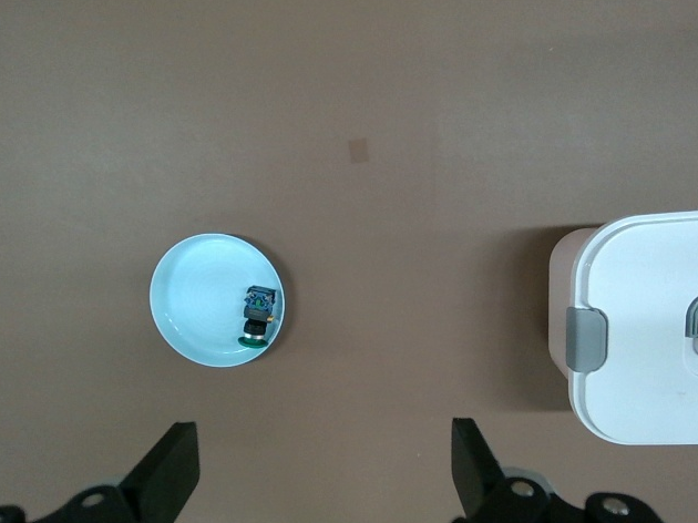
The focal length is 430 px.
What depth does the camera see the point at <537, 37> at? I need it in mm. -> About 520 millimeters from the camera.
Is distance camera to the grey clip located at <584, 339> smaller than 800 millimeters? Write 1 for yes and 0 for no. -> 1
What's the depth of the light-blue plate located at <197, 299> in this frame? I need it in mm. -> About 596 millimeters.
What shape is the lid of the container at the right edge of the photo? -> A rectangle with rounded corners
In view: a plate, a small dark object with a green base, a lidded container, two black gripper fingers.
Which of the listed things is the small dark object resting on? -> Plate
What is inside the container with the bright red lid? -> The container's lid is white, not red, and it is closed, so its contents can't be seen.
depth of the point at <417, 434>
I need it in mm. -> 605 millimeters from the camera.
